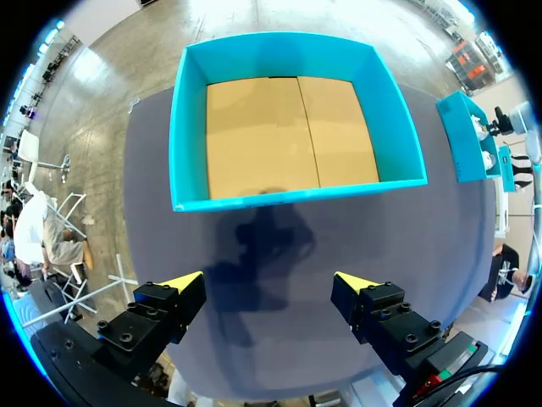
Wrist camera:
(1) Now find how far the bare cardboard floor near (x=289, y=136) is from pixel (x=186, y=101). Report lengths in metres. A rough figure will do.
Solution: It comes to 0.20 meters.
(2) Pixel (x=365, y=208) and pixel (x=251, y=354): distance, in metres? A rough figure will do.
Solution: The distance is about 0.44 meters.
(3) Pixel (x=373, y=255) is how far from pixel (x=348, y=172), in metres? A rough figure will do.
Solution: That's roughly 0.19 meters.
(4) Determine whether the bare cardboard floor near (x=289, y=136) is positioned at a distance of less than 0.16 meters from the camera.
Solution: Nope.
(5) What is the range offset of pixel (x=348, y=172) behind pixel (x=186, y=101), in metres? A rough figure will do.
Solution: Estimated 0.11 meters.
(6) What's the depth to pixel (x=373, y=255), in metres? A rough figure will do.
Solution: Depth: 0.34 meters.
